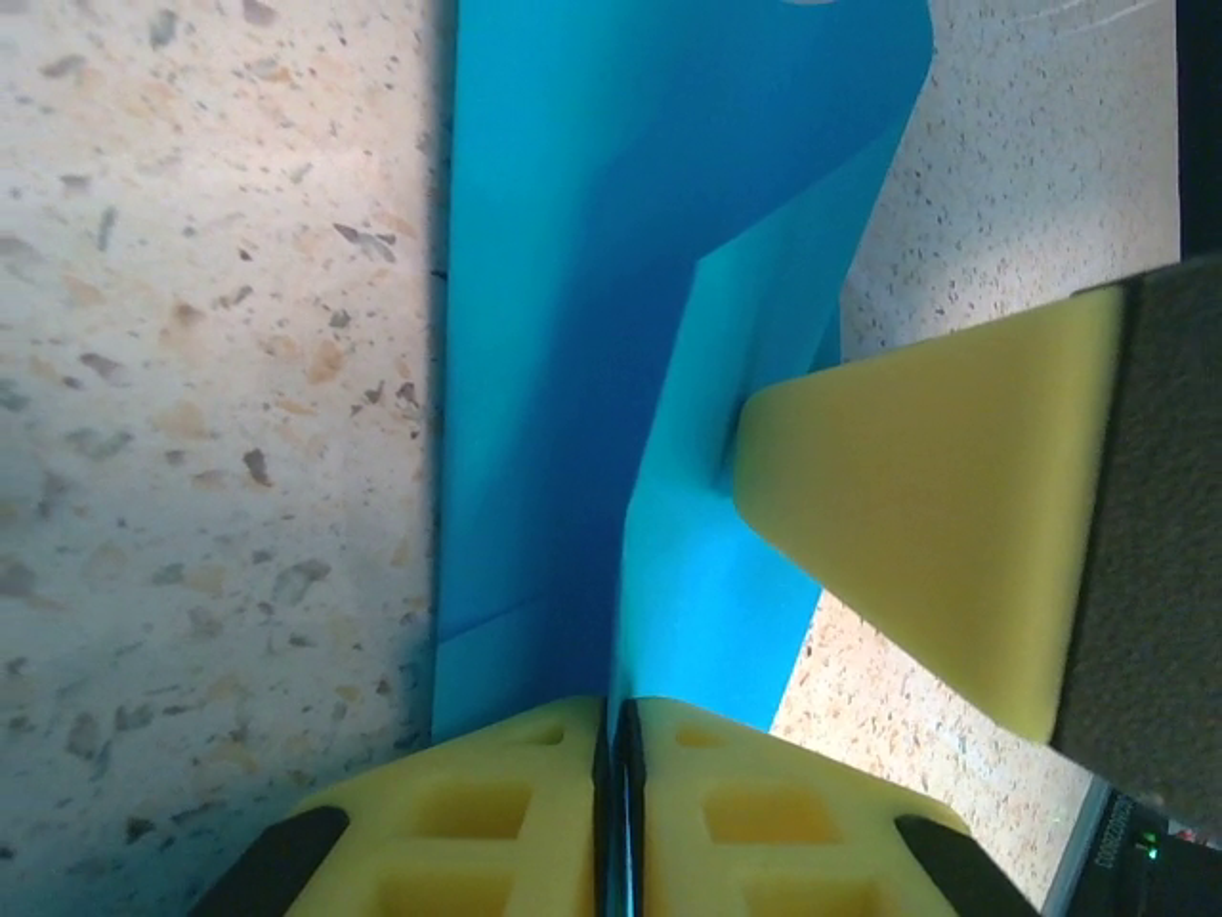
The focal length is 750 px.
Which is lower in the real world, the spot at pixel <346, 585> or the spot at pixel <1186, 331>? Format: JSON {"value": "spot at pixel <346, 585>"}
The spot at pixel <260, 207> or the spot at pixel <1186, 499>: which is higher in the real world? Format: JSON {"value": "spot at pixel <1186, 499>"}
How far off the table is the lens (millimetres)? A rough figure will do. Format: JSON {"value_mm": 74}
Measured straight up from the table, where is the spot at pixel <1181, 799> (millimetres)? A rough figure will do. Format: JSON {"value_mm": 66}
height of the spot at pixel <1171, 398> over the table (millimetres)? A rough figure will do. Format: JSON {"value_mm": 65}
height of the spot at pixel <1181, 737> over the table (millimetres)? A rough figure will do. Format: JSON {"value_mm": 66}
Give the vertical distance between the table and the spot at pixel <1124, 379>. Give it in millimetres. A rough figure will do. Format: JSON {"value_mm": 62}
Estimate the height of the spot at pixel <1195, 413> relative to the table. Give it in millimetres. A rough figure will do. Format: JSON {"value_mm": 66}
